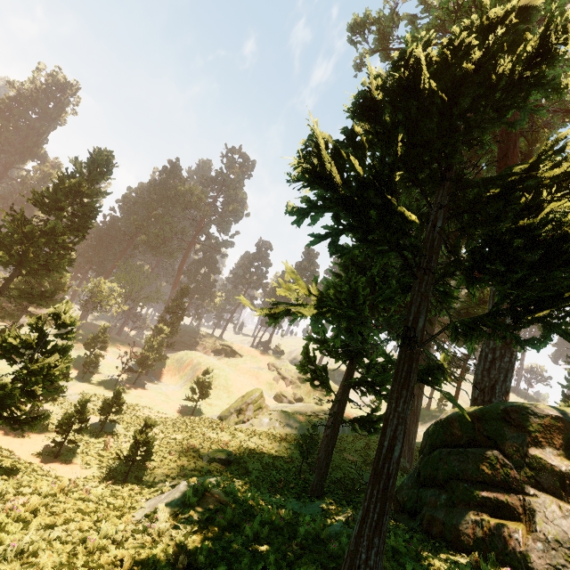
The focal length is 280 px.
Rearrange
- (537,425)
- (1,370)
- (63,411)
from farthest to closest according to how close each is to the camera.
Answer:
(1,370), (63,411), (537,425)

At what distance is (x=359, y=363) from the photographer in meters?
18.6

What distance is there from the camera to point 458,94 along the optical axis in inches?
273

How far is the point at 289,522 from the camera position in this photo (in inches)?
371

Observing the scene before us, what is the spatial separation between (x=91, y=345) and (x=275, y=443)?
28.3m

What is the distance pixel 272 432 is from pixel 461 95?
31896 mm

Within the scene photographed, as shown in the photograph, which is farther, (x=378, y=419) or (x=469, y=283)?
(x=378, y=419)

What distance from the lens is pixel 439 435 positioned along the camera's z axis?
41.8 feet

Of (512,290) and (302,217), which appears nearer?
(512,290)

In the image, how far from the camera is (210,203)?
70.6 meters

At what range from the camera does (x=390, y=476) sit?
5.98 metres

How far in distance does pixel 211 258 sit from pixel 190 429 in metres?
49.3

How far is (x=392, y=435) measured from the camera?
6203mm

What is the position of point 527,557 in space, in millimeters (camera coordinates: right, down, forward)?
(7119, 8007, 8359)

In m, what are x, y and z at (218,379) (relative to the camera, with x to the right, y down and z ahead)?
(-11.31, 16.16, 48.56)

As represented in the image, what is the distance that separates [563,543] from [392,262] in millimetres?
13209

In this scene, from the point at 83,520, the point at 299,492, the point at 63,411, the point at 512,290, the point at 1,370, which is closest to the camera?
the point at 512,290

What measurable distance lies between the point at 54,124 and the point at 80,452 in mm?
90935

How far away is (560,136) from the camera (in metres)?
7.07

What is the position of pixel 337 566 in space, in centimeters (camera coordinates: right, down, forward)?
(117, 635, 642)

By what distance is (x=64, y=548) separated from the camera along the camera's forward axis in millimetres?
5777

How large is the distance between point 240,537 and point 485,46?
42.0 ft

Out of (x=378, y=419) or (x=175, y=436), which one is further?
(x=175, y=436)
